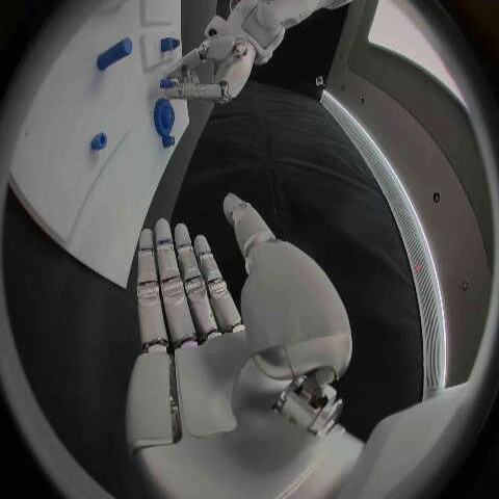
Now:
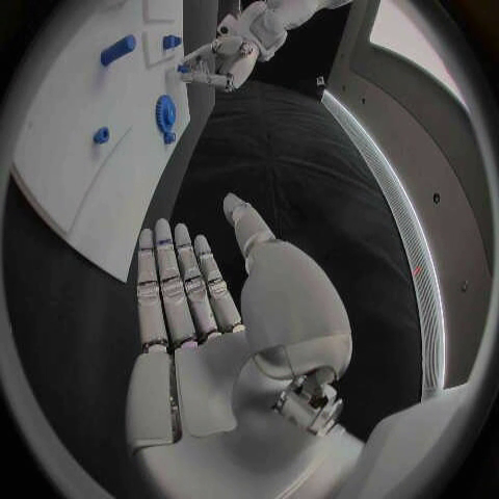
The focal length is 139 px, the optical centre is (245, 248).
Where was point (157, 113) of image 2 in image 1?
[155, 117]
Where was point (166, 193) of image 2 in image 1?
[166, 195]
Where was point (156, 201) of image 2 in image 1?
[156, 203]
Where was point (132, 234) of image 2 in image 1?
[132, 235]
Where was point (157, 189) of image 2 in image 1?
[157, 191]
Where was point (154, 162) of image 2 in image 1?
[153, 165]
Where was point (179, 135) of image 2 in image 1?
[178, 137]
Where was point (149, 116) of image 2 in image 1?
[147, 120]
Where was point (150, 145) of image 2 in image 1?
[149, 147]
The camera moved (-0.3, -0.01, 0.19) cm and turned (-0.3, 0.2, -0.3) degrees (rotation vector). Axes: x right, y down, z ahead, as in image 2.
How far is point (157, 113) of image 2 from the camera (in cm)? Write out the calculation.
Match in image 1: (155, 117)
Lens distortion: too large to triangulate
Estimated depth ≈ 16.9 cm
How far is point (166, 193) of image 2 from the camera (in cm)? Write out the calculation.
Match in image 1: (166, 195)
Lens distortion: too large to triangulate
Estimated depth ≈ 28.7 cm
